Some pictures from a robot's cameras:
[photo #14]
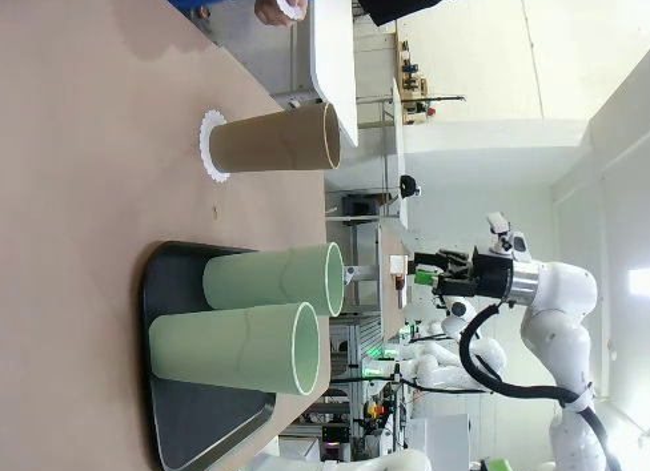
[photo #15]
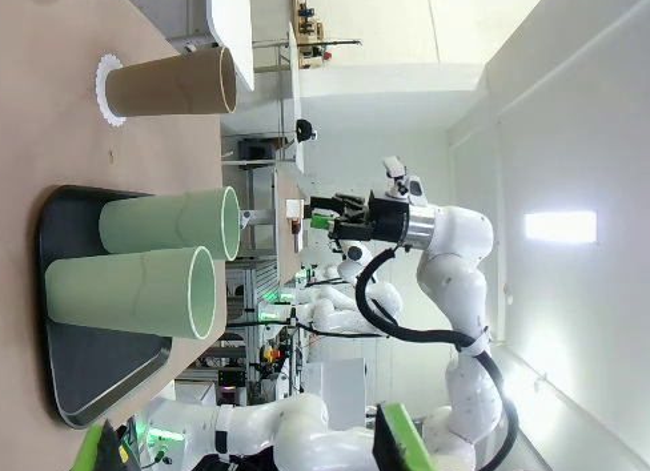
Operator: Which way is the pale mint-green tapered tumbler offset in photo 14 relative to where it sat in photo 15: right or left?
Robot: Right.
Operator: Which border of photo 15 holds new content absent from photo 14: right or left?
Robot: Right.
